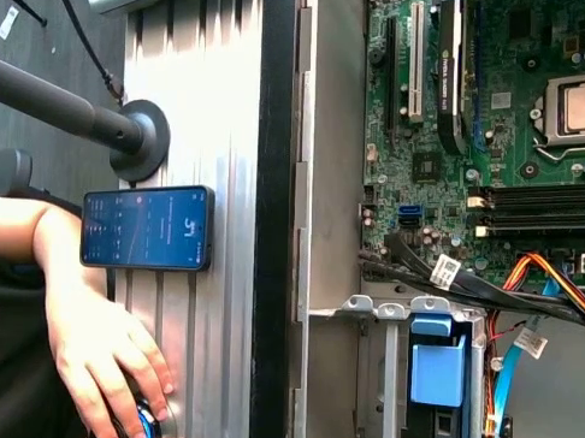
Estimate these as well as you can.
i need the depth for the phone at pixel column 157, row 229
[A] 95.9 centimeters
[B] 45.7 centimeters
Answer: [B] 45.7 centimeters
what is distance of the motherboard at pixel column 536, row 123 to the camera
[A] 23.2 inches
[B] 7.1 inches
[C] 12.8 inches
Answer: [C] 12.8 inches
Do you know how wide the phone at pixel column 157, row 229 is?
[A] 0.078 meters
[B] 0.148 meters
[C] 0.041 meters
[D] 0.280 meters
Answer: [A] 0.078 meters
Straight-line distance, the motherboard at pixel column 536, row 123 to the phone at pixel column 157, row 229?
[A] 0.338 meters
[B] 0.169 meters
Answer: [A] 0.338 meters
